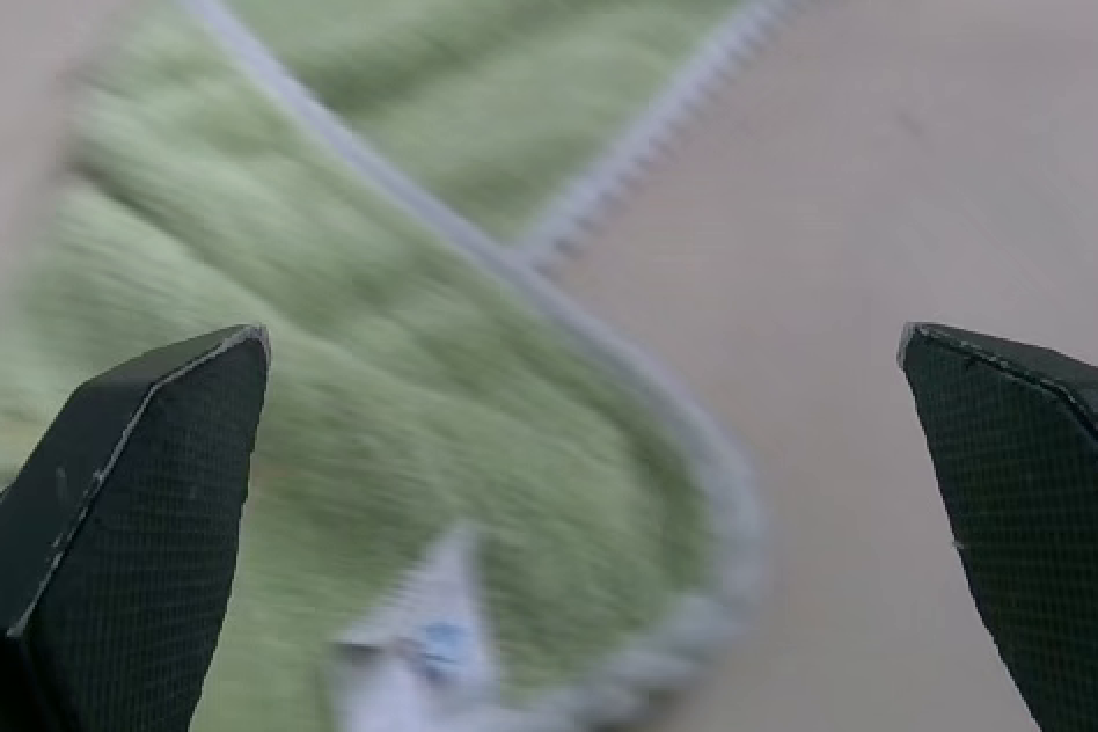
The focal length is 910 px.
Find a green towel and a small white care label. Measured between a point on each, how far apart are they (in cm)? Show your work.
Green towel: at (492, 5), depth ~ 27.0 cm
Small white care label: at (415, 665), depth ~ 13.4 cm
Gap in the image plane ~ 13.9 cm
Depth gap = 27.0 - 13.4 = 13.6 cm
Total distance = sqrt(gap in the image plane**2 + depth gap**2) = sqrt(13.9**2 + 13.6**2) = 19.4 cm
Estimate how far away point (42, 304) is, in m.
0.20
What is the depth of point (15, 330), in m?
0.20
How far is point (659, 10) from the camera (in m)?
0.26
